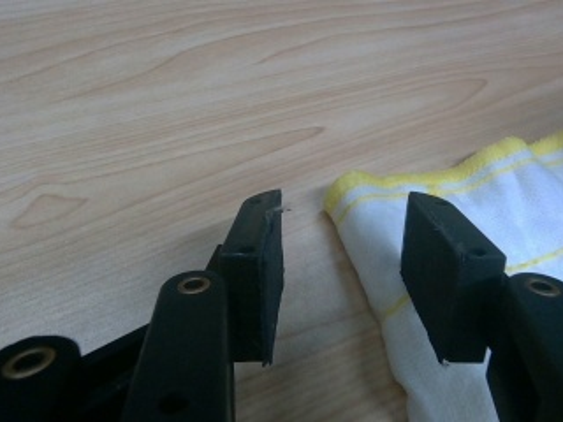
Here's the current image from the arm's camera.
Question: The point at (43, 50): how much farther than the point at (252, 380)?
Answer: roughly 2.4 inches

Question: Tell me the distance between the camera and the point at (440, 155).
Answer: roughly 6.2 inches

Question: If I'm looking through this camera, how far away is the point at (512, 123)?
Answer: roughly 6.8 inches

